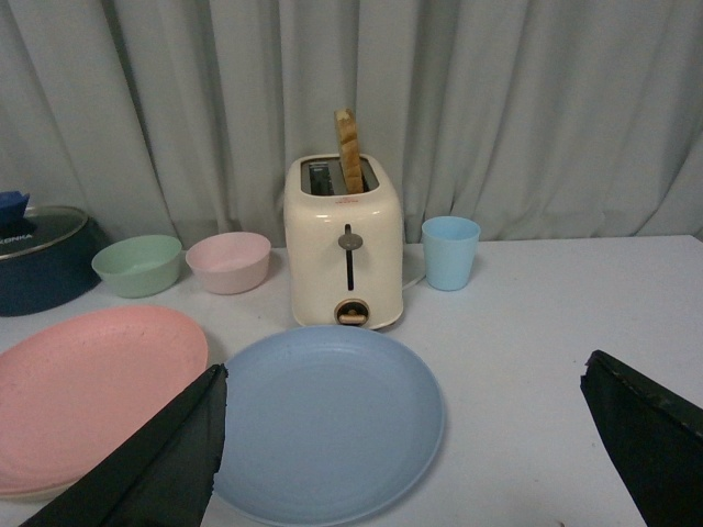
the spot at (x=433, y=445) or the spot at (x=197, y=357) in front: The spot at (x=433, y=445)
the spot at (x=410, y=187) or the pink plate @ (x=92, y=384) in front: The pink plate @ (x=92, y=384)
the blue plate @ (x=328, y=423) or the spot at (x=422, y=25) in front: The blue plate @ (x=328, y=423)
